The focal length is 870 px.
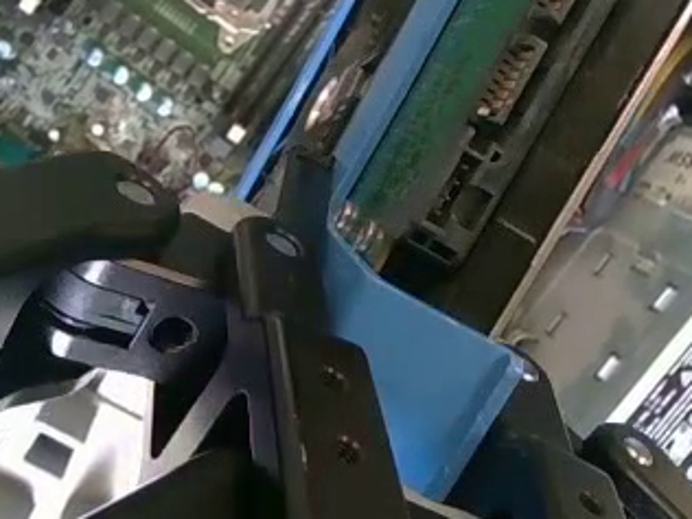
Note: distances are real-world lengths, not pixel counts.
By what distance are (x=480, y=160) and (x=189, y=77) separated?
0.32 metres

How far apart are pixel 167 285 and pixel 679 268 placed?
1.042 ft

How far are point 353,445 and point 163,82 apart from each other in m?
0.39

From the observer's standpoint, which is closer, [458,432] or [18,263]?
[18,263]

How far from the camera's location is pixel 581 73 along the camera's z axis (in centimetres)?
14.8

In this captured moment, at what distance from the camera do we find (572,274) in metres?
0.45

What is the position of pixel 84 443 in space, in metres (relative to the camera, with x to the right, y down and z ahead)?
(-0.145, 0.102, 0.477)

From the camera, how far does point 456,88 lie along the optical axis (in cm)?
15.8

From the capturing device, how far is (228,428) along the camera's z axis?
0.10m

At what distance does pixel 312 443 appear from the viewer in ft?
0.27

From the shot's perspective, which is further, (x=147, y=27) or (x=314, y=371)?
(x=147, y=27)

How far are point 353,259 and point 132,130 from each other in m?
0.34

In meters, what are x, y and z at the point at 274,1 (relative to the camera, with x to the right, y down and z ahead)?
(-0.036, -0.132, 0.444)

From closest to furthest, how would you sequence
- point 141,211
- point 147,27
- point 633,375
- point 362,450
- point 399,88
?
point 362,450 → point 141,211 → point 399,88 → point 633,375 → point 147,27

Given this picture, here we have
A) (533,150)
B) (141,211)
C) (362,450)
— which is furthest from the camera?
(533,150)

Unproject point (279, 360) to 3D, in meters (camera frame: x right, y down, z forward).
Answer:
(-0.007, 0.011, 0.093)

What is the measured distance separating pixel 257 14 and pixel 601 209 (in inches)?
7.88

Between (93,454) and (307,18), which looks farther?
(93,454)

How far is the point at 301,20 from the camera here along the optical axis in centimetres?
44.8

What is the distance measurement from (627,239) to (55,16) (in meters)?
0.31

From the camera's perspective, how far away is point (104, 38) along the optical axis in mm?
440

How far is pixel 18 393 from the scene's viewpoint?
0.10 m

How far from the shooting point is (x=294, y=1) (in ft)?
1.46
